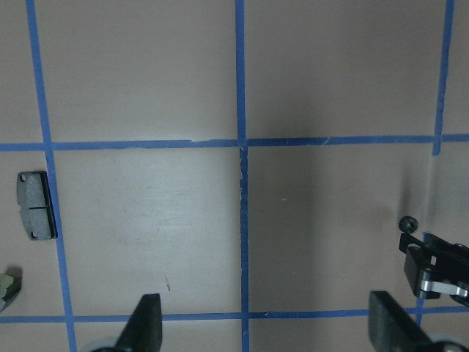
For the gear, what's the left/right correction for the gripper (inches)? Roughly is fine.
right by 8
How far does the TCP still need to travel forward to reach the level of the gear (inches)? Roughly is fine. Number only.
11
